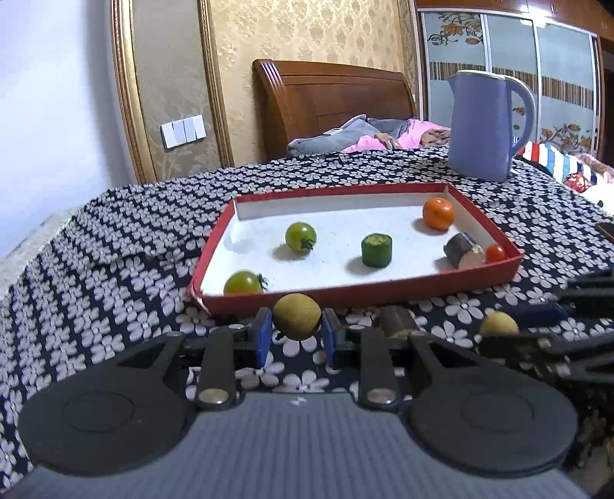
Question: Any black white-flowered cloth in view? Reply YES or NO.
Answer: YES

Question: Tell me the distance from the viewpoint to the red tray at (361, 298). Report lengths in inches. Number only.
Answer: 9.1

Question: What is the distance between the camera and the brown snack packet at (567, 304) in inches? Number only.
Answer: no brown snack packet visible

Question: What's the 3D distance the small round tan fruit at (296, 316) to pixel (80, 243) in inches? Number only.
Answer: 19.1

